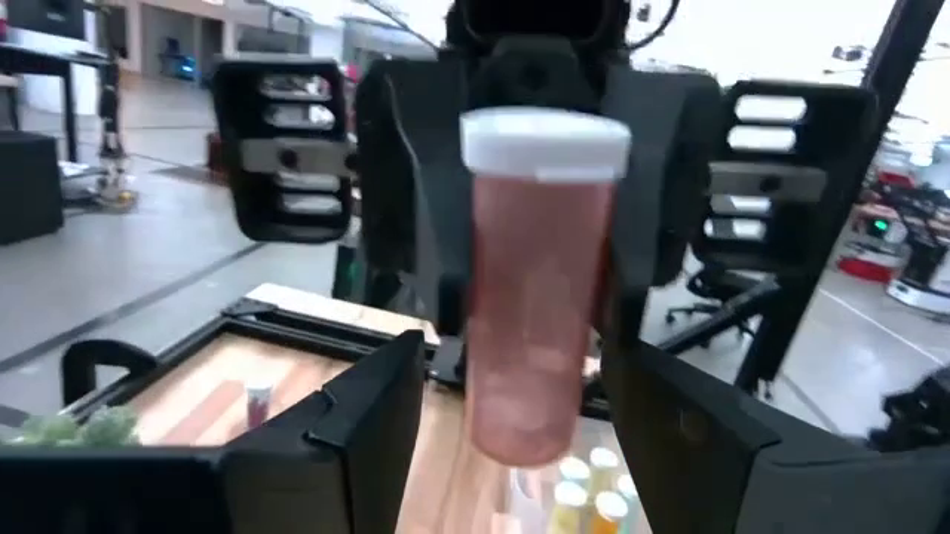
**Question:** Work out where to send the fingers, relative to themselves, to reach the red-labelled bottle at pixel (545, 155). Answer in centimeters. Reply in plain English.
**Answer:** 0.0 cm to the right, 4.7 cm up and 2.2 cm back, gripper frame.

